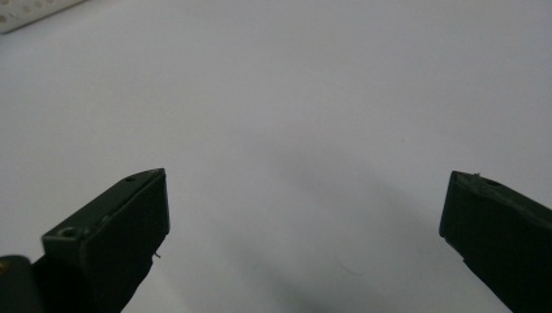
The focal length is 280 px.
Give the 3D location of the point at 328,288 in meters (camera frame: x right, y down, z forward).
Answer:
(0.025, 0.062, 0.133)

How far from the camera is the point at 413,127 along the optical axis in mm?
185

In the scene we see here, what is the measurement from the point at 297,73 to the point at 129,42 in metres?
0.19

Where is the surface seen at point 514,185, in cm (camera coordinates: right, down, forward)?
(12.9, 1.6, 15.2)

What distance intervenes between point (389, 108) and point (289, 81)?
8.0 centimetres

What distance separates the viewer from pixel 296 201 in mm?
162

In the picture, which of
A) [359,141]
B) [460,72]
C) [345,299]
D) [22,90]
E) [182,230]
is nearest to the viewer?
[345,299]

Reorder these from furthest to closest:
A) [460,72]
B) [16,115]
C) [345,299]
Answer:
[16,115] → [460,72] → [345,299]

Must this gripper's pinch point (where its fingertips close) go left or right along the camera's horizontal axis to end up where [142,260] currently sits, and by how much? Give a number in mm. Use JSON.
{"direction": "left", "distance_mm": 44}

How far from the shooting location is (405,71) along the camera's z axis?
0.22 m

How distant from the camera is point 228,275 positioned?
0.14 metres

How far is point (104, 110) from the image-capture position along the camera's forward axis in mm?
232

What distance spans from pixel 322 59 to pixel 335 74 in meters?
0.02

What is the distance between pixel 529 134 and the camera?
17.0 cm

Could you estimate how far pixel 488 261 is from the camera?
72 mm

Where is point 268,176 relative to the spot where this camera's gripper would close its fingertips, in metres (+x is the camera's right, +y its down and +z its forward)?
(-0.013, 0.006, 0.062)

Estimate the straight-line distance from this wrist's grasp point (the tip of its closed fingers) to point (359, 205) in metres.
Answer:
0.06

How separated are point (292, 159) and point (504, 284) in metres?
0.12

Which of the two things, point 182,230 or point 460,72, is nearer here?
point 182,230

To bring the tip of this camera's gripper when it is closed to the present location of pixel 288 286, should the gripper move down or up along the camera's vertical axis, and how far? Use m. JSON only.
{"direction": "down", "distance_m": 0.056}

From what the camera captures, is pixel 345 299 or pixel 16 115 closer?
pixel 345 299

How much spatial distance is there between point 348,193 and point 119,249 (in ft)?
0.40

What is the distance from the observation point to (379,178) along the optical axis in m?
0.17

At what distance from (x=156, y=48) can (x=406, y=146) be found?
0.816ft

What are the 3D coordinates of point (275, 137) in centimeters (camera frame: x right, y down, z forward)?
(0.0, -1.3, 19.2)

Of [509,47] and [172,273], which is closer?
[172,273]

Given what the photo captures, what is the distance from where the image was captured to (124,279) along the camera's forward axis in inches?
2.67
